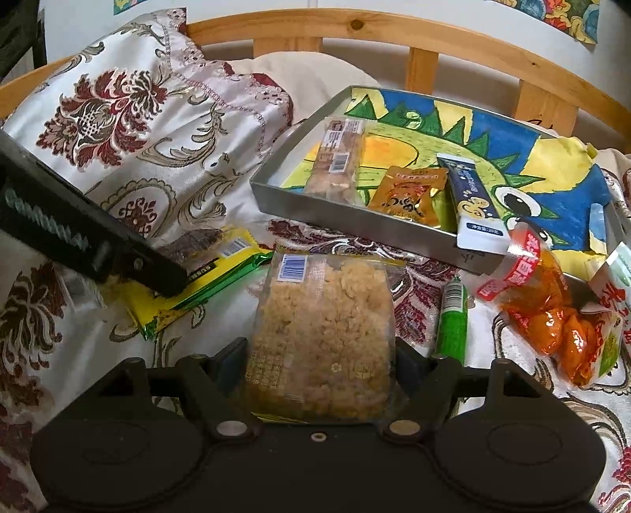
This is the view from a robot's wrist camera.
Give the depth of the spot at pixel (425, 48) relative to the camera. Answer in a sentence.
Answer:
The camera's distance to the spot at pixel (425, 48) comes out to 33.1 cm.
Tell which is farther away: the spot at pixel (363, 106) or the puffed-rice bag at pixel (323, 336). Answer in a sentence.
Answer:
Seen from the camera, of the spot at pixel (363, 106) and the puffed-rice bag at pixel (323, 336) the further one is the spot at pixel (363, 106).
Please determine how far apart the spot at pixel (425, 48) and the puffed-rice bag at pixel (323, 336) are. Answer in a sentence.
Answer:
As the crow flies, the spot at pixel (425, 48) to the puffed-rice bag at pixel (323, 336) is 44.7 cm.
